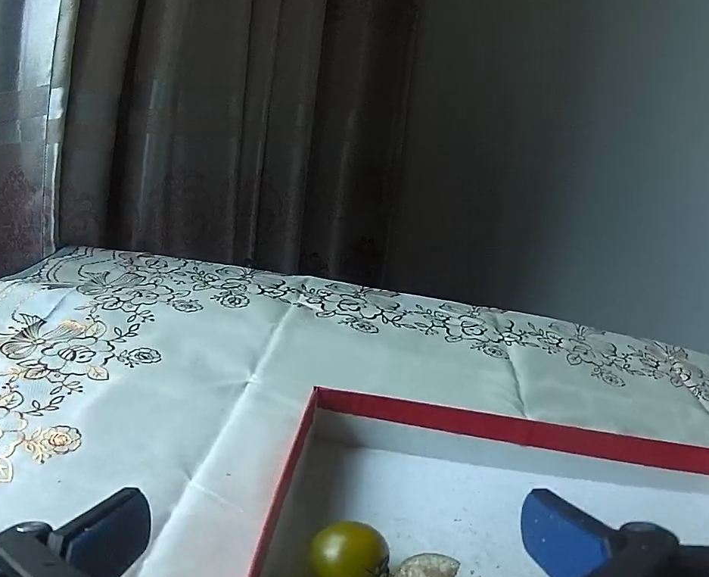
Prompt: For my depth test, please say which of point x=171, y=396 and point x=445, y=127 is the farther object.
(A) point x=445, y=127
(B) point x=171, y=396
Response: A

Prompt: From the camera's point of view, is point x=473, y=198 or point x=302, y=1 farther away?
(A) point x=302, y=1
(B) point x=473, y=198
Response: B

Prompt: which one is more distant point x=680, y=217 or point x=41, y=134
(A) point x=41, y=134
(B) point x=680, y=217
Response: B

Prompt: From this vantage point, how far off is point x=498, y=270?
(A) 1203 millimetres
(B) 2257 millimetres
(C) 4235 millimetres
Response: A

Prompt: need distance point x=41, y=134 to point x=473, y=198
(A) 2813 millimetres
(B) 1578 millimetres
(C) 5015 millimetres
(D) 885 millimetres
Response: D

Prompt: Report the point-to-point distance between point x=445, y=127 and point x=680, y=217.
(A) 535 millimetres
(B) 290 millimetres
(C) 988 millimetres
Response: A

